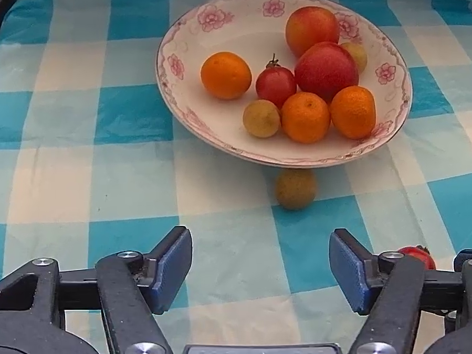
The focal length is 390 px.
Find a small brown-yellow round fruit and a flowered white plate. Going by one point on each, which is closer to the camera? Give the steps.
Small brown-yellow round fruit: at (262, 121), depth ≈ 24.9 cm
Flowered white plate: at (244, 24), depth ≈ 32.6 cm
Compare the depths: 24.9 < 32.6
Closer to the camera: small brown-yellow round fruit
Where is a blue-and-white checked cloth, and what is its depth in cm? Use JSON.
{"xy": [67, 159], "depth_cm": 24.4}
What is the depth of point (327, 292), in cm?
21.1
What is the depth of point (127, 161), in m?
0.250
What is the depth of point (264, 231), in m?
0.231
